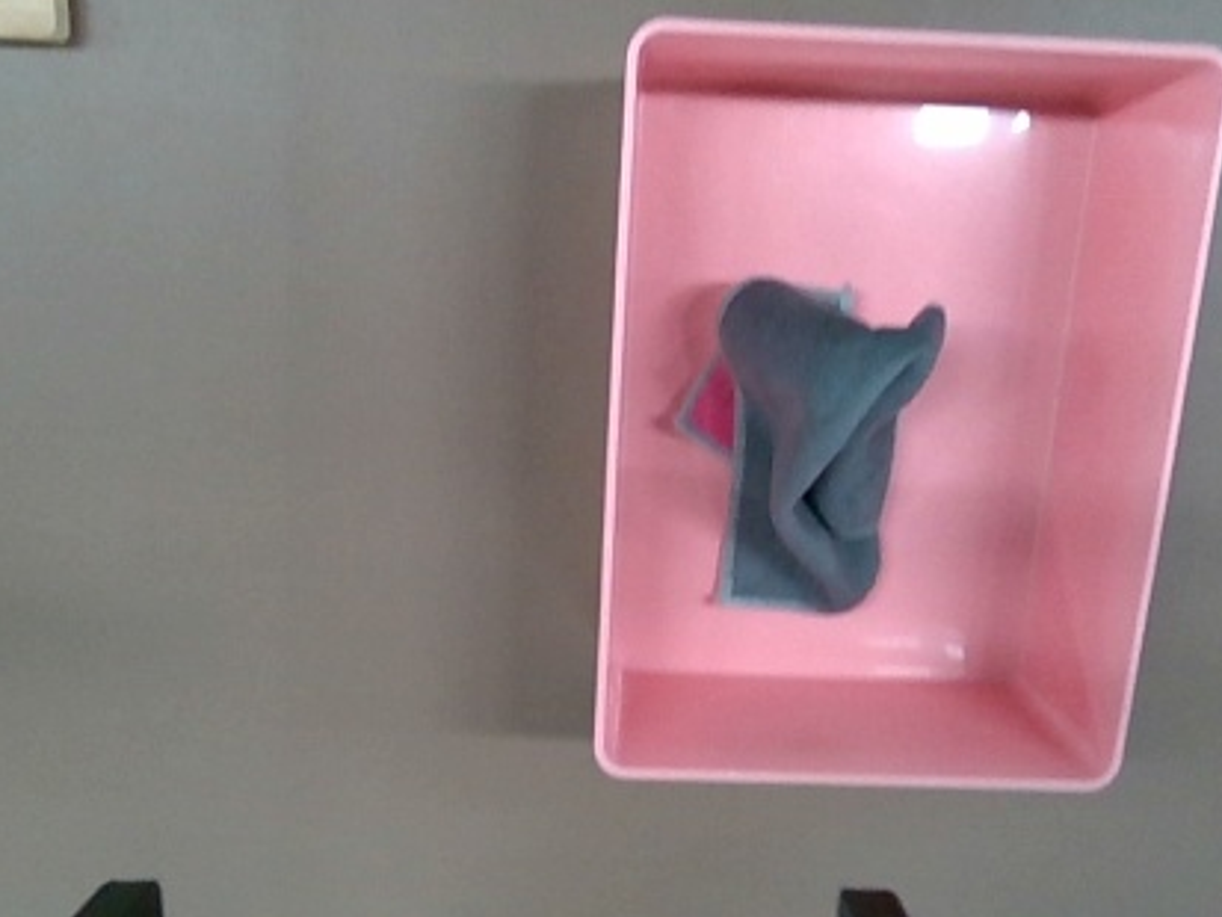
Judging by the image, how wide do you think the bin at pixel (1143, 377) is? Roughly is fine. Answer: about 258 mm
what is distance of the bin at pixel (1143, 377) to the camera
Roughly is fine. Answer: about 508 mm
